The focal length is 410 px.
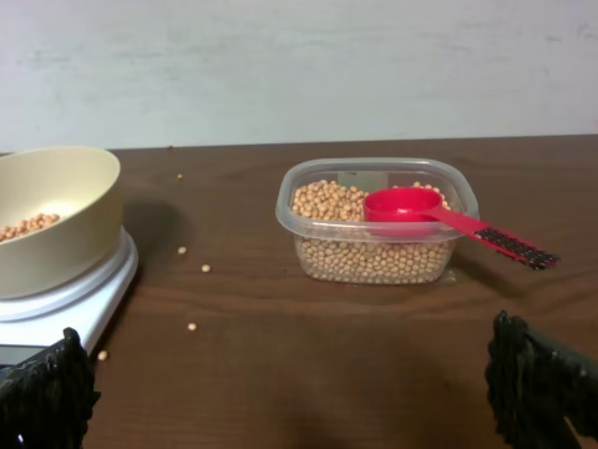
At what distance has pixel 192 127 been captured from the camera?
0.611 meters

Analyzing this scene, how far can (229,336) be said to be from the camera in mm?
314

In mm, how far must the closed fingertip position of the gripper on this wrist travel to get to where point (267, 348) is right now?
216

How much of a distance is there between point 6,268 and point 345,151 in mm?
437

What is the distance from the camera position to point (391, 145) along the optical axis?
59.5 cm

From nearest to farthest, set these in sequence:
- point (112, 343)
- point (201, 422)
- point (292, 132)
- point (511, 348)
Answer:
point (511, 348) → point (201, 422) → point (112, 343) → point (292, 132)

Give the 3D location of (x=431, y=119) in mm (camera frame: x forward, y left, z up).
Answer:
(593, -191, 152)

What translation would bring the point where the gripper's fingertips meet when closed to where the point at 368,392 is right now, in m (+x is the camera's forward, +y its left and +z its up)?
(0.176, -0.051, -0.077)

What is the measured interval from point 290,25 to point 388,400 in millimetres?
463

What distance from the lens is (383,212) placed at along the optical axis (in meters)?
0.324

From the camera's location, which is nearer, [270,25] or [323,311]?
[323,311]

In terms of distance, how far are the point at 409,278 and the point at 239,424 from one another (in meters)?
0.176

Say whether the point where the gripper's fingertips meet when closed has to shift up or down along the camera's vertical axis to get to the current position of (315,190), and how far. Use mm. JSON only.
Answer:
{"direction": "up", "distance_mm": 66}

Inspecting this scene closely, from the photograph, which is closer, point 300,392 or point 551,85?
point 300,392

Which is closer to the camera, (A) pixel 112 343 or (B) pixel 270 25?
(A) pixel 112 343

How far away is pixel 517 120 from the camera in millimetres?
590

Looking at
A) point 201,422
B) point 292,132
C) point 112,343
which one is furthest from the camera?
point 292,132

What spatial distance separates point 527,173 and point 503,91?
0.452ft

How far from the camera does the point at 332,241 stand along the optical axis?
0.317 metres

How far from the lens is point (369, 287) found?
0.351 m

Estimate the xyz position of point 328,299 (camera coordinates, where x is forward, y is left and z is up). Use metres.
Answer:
(0.342, -0.024, -0.063)

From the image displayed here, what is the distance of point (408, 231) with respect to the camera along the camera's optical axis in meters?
0.298

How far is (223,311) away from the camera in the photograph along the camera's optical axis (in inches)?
13.20

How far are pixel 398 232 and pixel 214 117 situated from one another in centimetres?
39.8

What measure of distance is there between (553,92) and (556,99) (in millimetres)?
11

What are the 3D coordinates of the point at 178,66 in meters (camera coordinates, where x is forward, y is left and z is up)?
(0.561, 0.170, 0.223)

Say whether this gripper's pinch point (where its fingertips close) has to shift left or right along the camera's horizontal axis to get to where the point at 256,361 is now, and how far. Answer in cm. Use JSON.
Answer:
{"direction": "left", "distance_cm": 2.7}
